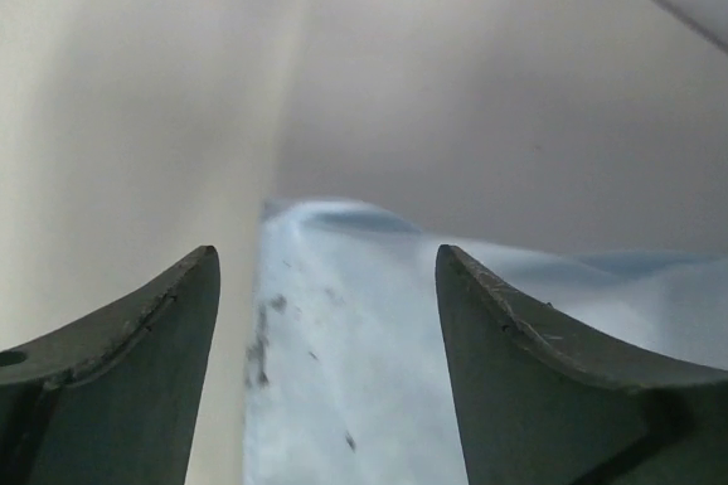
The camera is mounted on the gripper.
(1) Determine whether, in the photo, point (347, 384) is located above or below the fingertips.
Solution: below
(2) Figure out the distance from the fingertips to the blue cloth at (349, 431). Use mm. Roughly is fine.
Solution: 264 millimetres
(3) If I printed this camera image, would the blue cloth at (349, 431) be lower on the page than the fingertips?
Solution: yes
